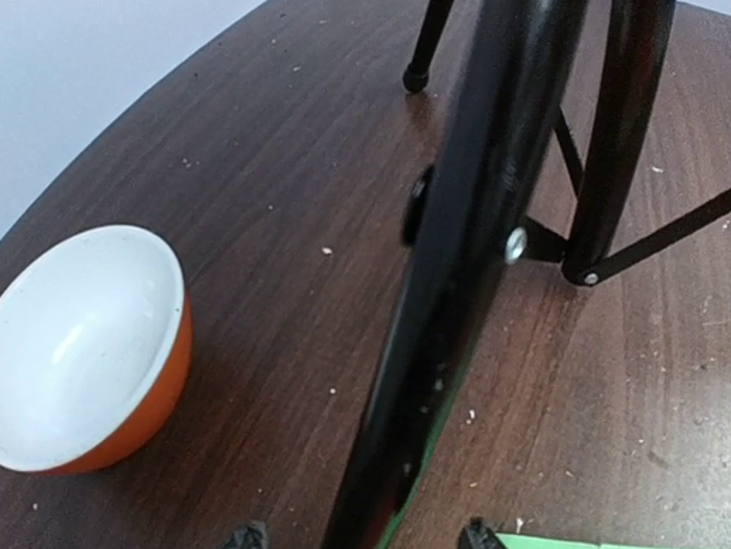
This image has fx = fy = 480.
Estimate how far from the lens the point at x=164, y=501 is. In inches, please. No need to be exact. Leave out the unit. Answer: 7
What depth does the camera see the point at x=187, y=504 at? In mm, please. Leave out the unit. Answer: 170
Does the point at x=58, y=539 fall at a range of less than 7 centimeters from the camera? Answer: No.
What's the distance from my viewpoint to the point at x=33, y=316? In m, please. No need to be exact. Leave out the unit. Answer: 0.19
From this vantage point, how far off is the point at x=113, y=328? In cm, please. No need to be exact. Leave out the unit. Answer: 21
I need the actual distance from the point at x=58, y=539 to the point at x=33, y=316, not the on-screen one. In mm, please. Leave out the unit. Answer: 107
